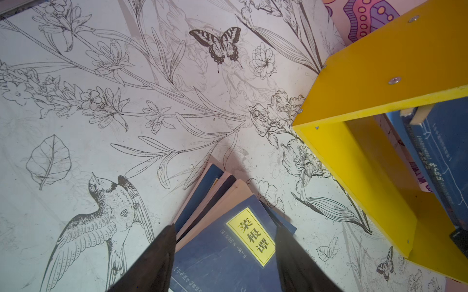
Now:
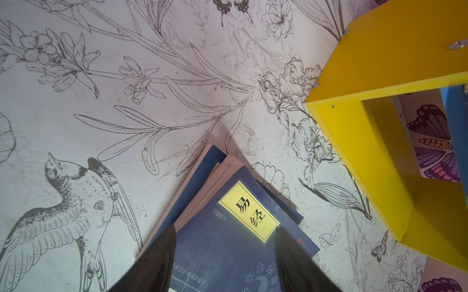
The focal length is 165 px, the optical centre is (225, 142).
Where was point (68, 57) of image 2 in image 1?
[109, 104]
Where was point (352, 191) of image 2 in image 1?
[346, 204]
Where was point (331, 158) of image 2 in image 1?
[322, 174]
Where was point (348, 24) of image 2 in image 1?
[325, 60]
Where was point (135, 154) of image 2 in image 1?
[152, 172]
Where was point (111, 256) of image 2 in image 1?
[131, 256]
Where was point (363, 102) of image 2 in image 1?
[345, 123]
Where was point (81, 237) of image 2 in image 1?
[110, 239]
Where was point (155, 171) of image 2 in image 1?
[167, 186]
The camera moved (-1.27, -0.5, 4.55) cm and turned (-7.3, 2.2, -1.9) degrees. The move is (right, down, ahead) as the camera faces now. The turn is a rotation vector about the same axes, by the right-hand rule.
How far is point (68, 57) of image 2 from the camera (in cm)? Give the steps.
Match in image 1: (109, 104)
Lens distortion: small
Corrected for the turn = (109, 104) rotated by (7.3, -2.2, 1.9) degrees = (96, 75)
Disparity in x = 96 - 68 = 28 px
Pixels from centre = 96 - 225 = -129 px
Depth = (focal length * move right - pixels from centre * move ahead) / disparity = (165 * (-1.27) - (-129) * 4.55) / 28 = (-209.55 - (-586.95)) / 28 = 377.4 / 28 = 13.5 cm
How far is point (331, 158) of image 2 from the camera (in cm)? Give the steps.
Match in image 1: (322, 174)
Lens distortion: small
Corrected for the turn = (322, 174) rotated by (7.3, -2.2, 1.9) degrees = (311, 155)
Disparity in x = 311 - 331 = -20 px
Pixels from centre = 311 - 225 = 86 px
Depth = (focal length * move right - pixels from centre * move ahead) / disparity = (165 * (-1.27) - 86 * 4.55) / (-20) = (-209.55 - 391.3) / (-20) = -600.85 / (-20) = 30.0 cm
